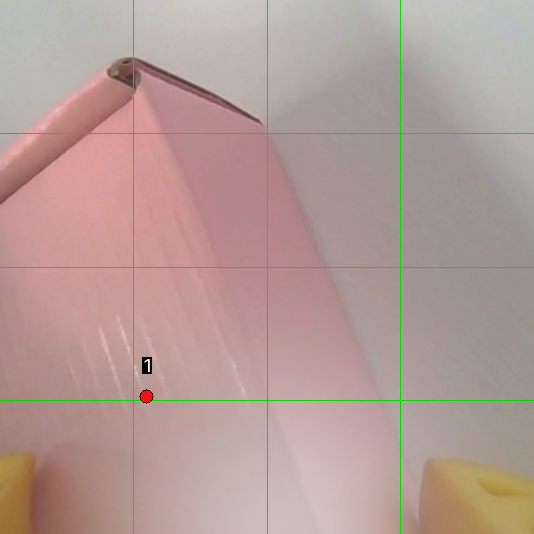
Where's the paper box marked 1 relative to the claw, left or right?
With the gripper as reference, the paper box marked 1 sits to the left.
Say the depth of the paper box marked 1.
Seen from the camera, the paper box marked 1 lies at a depth of 8.5cm.
